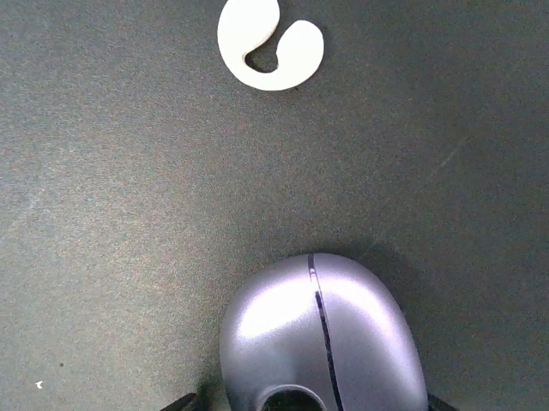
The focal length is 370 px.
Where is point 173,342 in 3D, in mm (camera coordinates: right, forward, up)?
(-30, 111, -41)

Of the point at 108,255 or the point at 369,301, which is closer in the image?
the point at 369,301

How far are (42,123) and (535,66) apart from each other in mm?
142

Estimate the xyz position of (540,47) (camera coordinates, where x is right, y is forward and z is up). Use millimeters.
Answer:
(75, 99, 45)

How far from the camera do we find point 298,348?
84 mm

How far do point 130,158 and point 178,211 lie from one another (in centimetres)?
2.0

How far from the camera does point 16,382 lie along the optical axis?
115 millimetres

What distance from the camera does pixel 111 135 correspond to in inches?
4.31

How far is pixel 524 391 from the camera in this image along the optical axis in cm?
10.4

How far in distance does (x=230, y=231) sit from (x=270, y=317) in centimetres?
3.1

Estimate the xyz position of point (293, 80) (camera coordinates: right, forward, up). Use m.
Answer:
(0.005, 0.101, 0.034)

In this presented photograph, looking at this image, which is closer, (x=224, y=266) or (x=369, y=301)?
(x=369, y=301)

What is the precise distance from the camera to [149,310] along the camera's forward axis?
0.11 metres

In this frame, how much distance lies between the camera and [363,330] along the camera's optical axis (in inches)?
3.29

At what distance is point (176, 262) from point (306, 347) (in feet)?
0.15

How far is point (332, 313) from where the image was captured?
3.32 inches

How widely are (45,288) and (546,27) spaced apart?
0.16m

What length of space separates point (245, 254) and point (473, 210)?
0.219 ft

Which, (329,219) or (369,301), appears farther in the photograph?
(329,219)

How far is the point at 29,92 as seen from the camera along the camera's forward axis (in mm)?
111

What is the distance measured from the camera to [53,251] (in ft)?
0.37
